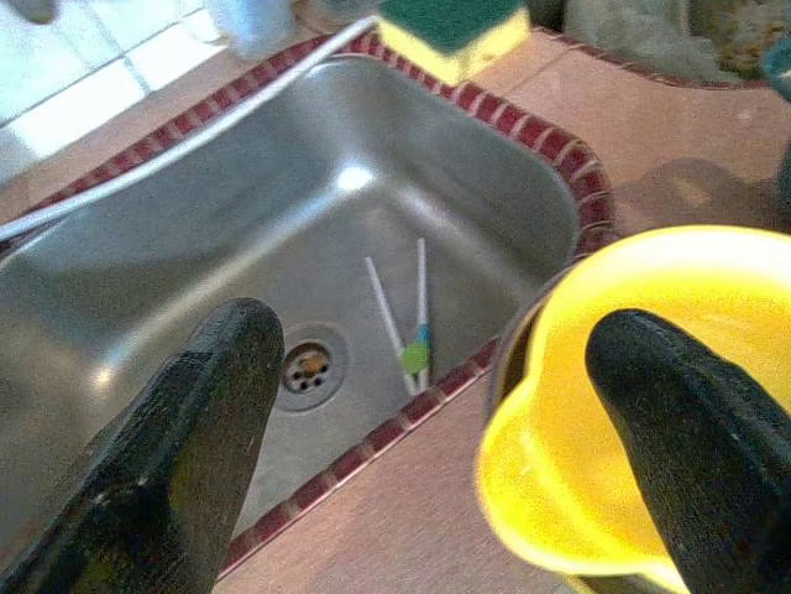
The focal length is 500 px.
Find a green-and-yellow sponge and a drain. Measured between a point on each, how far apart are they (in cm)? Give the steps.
Green-and-yellow sponge: at (451, 37), depth ≈ 32.6 cm
Drain: at (317, 353), depth ≈ 44.8 cm
Gap in the image plane ≈ 24.7 cm
Depth gap = 44.8 − 32.6 = 12.2 cm
Distance = √(gap in the image plane² + depth gap²) = √(24.7² + 12.2²) = 27.5 cm
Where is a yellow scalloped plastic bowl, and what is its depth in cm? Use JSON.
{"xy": [559, 495], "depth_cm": 13.4}
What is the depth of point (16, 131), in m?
0.42
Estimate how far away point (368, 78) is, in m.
0.42
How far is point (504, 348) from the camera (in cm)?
16.1
